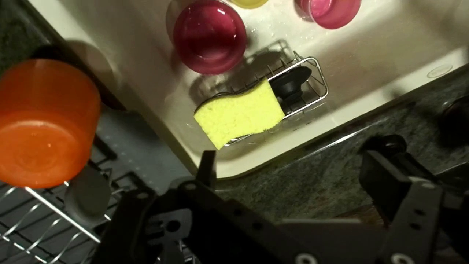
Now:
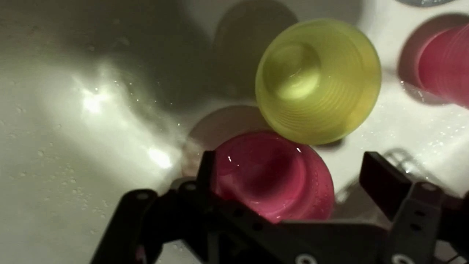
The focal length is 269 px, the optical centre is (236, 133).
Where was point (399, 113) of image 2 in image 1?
[289, 20]
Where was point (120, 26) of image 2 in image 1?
out of view
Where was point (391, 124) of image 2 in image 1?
[284, 24]
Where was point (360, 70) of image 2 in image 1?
out of view
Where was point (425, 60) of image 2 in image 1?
out of view
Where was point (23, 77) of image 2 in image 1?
out of view
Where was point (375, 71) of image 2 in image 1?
out of view
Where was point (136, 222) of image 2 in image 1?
on the gripper
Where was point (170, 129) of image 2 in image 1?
out of view
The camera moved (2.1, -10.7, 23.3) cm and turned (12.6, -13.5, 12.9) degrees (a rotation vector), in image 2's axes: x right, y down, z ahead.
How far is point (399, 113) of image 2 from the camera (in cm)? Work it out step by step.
Same point in image 1: (289, 20)
Lens distortion: small
Without the rotation = (289, 20) rotated by (-12.6, 13.5, -12.9) degrees = (332, 64)
Parallax in x = 332 - 399 = -67 px
Pixels from centre = 332 - 236 = 96 px
Depth = (focal length * move right - pixels from centre * move ahead) / parallax = (269 * 2.1 - 96 * 23.3) / (-67) = (564.9 - 2236.8) / (-67) = -1671.9 / (-67) = 25.0 cm
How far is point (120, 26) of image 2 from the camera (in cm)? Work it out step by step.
Same point in image 1: out of view, so can't triangulate
Depth ≈ 23.1 cm
